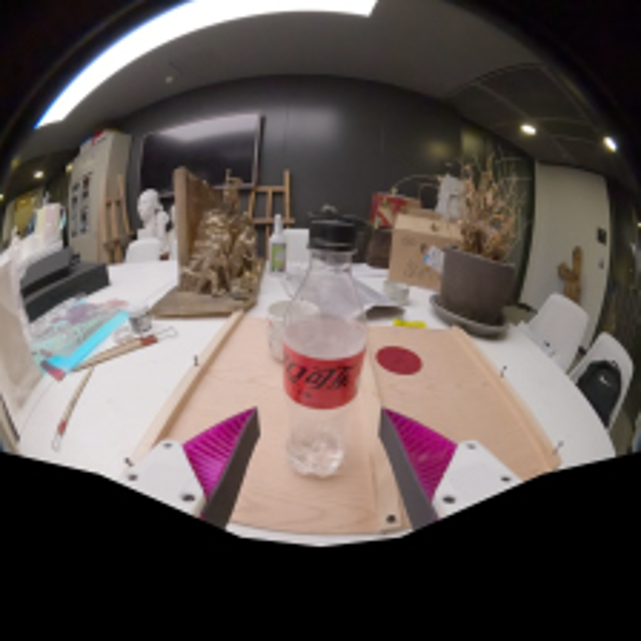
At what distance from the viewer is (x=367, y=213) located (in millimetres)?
2374

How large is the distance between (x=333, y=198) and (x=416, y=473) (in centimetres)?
255.9

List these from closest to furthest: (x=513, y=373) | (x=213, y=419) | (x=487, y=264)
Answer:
1. (x=213, y=419)
2. (x=513, y=373)
3. (x=487, y=264)

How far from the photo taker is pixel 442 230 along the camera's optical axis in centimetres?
82.9

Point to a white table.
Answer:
(115,416)

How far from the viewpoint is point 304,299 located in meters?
0.157

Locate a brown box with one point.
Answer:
(430,253)

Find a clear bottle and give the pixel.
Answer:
[321,367]

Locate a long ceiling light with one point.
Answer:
(201, 24)

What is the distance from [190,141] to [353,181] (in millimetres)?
1809

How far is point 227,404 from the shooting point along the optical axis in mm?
317

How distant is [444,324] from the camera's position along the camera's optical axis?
2.029ft

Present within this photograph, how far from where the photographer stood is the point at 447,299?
62.7cm

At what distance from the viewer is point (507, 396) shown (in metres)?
0.334

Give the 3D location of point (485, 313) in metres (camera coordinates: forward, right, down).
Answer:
(0.558, 0.430, -0.015)

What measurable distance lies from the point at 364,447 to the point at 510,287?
0.589 m

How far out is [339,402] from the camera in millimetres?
175

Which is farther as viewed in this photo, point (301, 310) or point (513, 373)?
point (513, 373)

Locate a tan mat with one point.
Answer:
[487, 402]

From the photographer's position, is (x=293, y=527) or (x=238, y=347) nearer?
(x=293, y=527)

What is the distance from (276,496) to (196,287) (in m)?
0.577

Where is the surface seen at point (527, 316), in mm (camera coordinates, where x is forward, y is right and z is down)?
(2770, 3088, -44)
